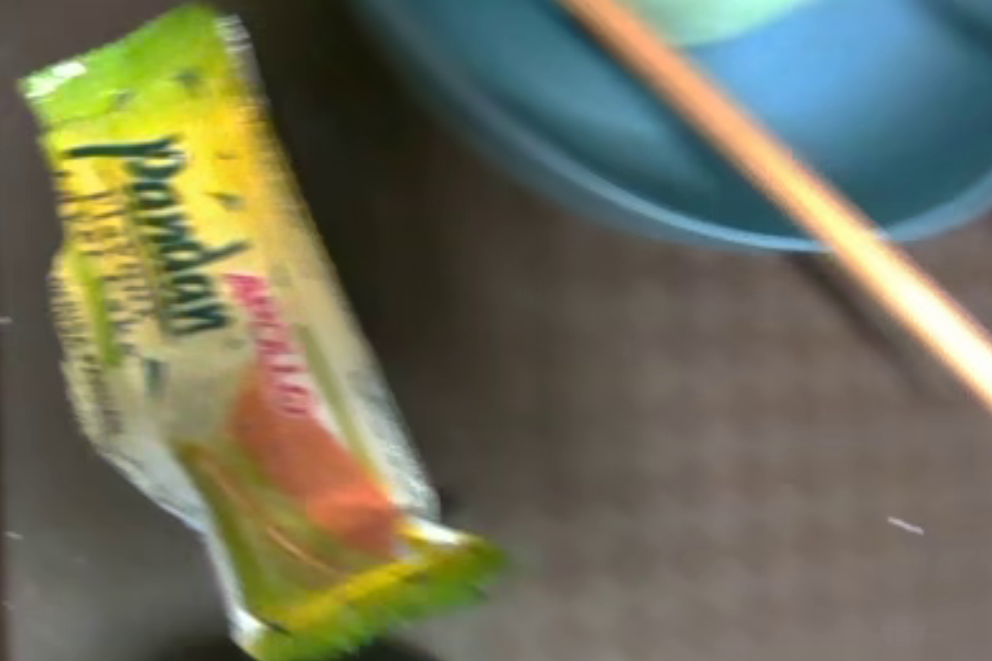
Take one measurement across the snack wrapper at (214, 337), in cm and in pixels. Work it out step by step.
Real size ≈ 13.0 cm
Edges: (77, 58), (364, 640)
Size in the image = √((364 − 77)² + (640 − 58)²) = 649 px
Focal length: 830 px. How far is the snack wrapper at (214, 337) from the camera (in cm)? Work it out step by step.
Distance = focal length × real size / size in the image = 830 × 13.0 / 649 = 16.6 cm
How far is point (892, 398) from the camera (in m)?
0.226
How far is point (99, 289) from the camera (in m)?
0.164
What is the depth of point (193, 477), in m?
0.165
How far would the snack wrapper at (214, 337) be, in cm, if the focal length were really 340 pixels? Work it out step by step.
Distance = focal length × real size / size in the image = 340 × 13.0 / 649 = 6.8 cm
